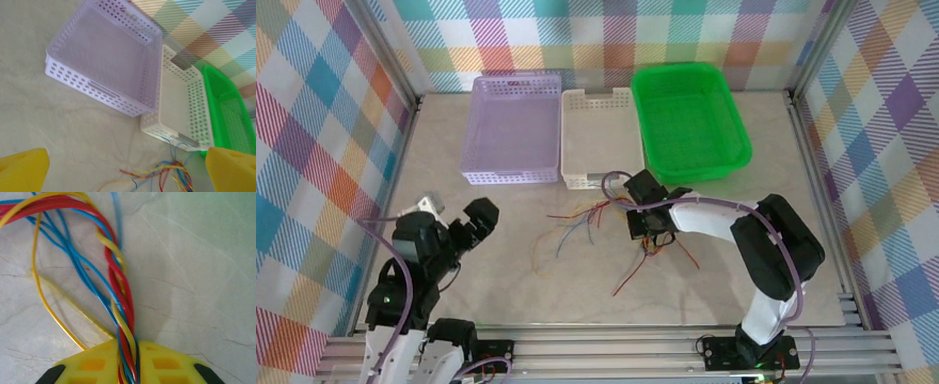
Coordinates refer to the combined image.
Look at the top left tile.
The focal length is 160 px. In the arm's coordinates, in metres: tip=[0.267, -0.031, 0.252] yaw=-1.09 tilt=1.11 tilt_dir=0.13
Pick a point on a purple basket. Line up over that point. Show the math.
Purple basket: pixel (104, 60)
Where the gripper would land: (45, 178)
Error right in the image ≈ 0.081 m
Error up in the image ≈ 0.298 m
Image right, in the arm's axes = (cos(yaw), sin(yaw)) = (cos(-1.09), sin(-1.09)) = (0.462, -0.887)
Image up, in the arm's axes = (-sin(yaw), cos(yaw)) = (0.887, 0.462)
Move = error right * image right + error up * image up = 0.081 * (0.462, -0.887) + 0.298 * (0.887, 0.462) = (0.302, 0.066) m
Target = tip + move = (0.267, -0.031) + (0.302, 0.066) = (0.569, 0.035) m
Length of the move = sqrt(0.302^2 + 0.066^2) = 0.309 m
Lined up to begin with (within 0.02 m)? 0.309 >= 0.02, so no
